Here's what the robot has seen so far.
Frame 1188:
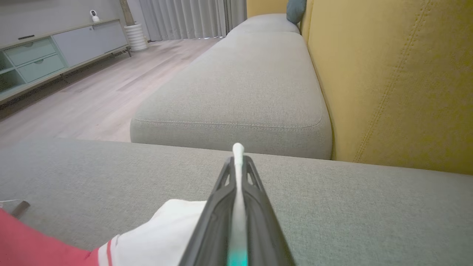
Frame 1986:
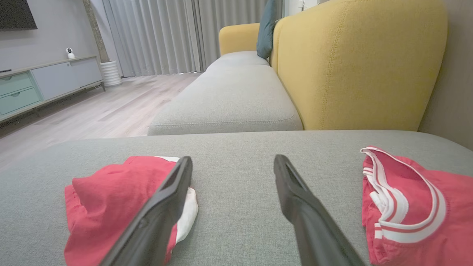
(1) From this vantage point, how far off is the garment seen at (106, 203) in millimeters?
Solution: Looks like 200 mm.
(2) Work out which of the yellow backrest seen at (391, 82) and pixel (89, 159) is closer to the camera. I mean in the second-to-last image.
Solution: That's the yellow backrest seen at (391, 82).
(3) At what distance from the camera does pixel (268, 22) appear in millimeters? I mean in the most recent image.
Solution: That's 1750 mm.
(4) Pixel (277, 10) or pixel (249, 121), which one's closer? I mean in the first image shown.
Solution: That's pixel (249, 121).
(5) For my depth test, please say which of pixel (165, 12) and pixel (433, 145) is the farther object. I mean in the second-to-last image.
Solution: The more distant is pixel (165, 12).
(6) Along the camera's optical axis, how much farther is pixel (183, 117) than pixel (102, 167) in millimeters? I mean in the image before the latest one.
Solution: Estimated 176 mm.
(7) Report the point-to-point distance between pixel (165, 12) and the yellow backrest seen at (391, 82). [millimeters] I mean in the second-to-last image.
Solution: It comes to 4024 mm.
